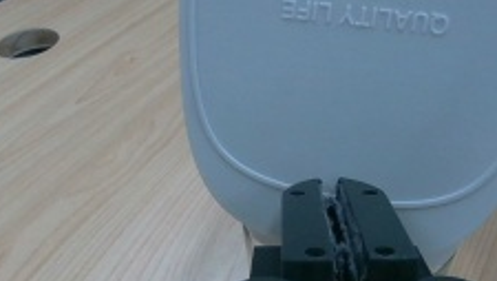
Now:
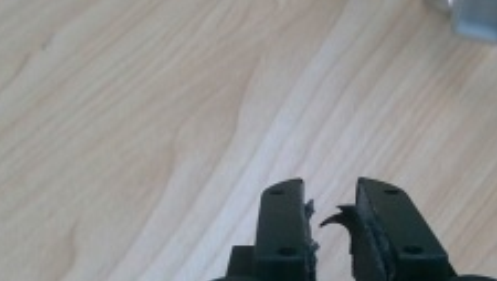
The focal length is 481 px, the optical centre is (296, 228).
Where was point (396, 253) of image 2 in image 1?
on the gripper
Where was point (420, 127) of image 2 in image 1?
out of view
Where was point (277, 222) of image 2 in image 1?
on the gripper
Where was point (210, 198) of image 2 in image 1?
out of view
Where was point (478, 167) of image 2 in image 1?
out of view
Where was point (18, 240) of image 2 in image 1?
out of view
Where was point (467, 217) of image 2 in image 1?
out of view
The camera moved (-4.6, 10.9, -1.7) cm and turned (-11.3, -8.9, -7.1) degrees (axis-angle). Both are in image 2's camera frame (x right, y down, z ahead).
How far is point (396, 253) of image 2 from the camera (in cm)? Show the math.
In image 1: it moves with the camera, so can't triangulate
Depth ≈ 8.1 cm
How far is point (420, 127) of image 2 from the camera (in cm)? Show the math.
In image 1: out of view, so can't triangulate
Depth ≈ 19.5 cm
